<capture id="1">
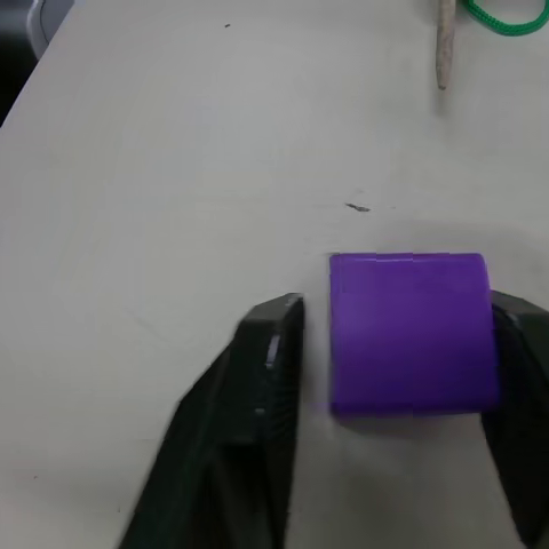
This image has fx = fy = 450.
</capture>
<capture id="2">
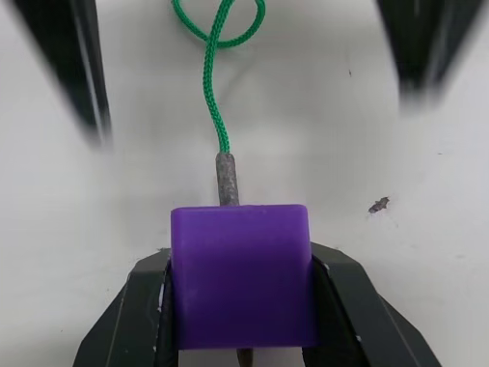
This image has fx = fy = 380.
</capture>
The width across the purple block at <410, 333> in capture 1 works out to 29 millimetres.
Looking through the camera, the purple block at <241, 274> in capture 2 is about 76 millimetres away.
